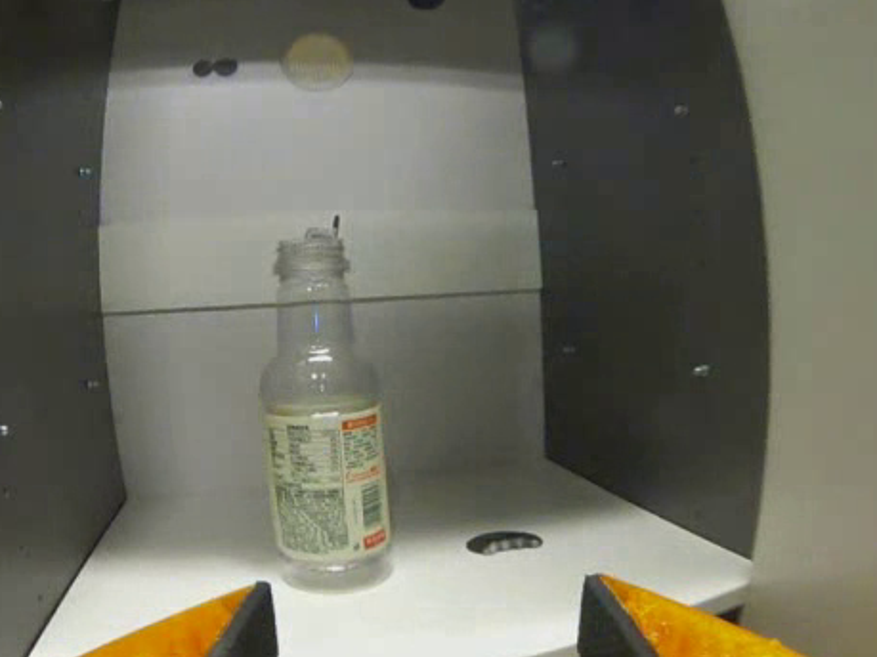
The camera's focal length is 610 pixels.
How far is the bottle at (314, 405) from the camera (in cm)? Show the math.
Actual size: about 5.5 cm
Endpoints: (262, 411), (378, 398)
Size in pixels = sqrt((378 - 262)^2 + (411 - 398)^2) = 117 px
Depth = focal length * actual size / size in pixels = 610 * 5.5 / 117 = 28.7 cm
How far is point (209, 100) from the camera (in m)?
0.42
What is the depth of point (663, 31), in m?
0.30
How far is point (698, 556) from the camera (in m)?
0.28
